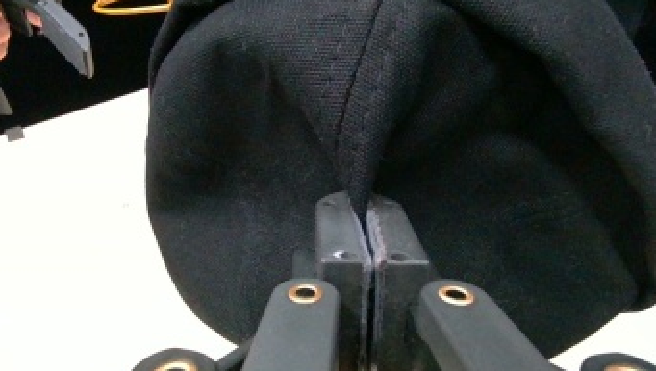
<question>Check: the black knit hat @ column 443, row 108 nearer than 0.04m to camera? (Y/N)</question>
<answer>N</answer>
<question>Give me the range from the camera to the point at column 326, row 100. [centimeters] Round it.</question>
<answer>9cm</answer>
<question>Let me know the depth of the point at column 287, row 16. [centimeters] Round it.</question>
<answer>9cm</answer>
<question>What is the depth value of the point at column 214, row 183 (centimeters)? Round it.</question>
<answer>13cm</answer>
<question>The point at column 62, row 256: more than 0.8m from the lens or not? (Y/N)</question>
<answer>N</answer>
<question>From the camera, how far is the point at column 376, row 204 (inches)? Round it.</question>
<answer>4in</answer>
